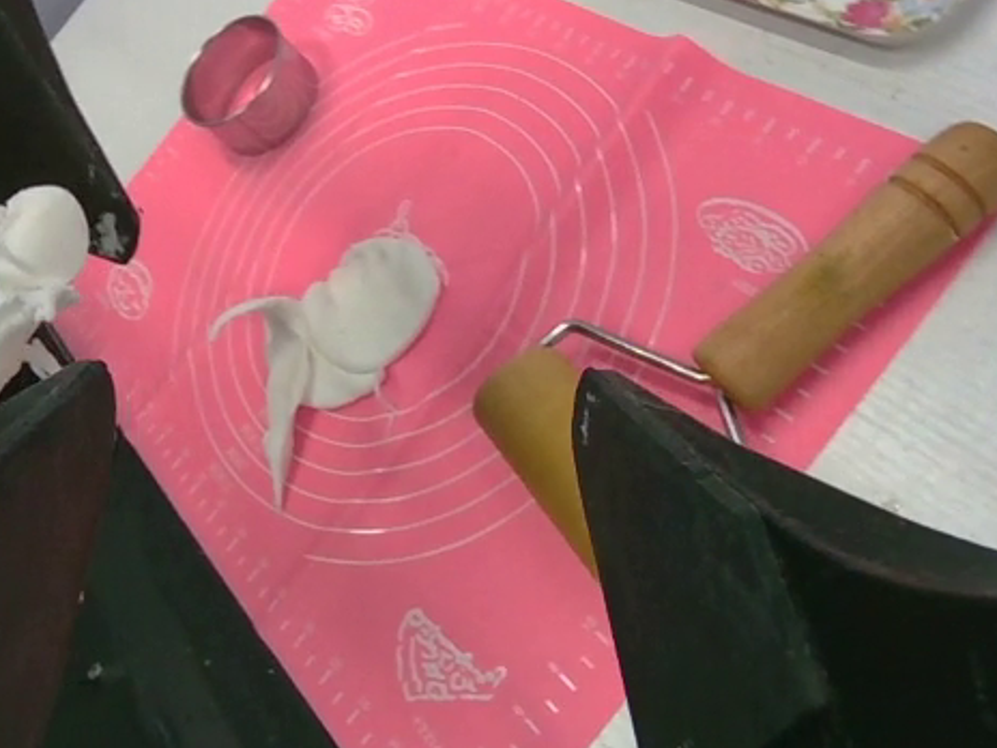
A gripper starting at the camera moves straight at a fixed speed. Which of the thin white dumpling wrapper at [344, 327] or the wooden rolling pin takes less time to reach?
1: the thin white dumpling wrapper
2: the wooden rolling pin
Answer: 2
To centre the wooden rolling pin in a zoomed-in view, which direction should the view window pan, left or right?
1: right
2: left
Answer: 1
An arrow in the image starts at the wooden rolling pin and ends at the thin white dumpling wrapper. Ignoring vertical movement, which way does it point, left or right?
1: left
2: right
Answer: 1
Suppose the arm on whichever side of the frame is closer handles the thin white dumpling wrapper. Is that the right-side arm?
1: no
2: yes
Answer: 1
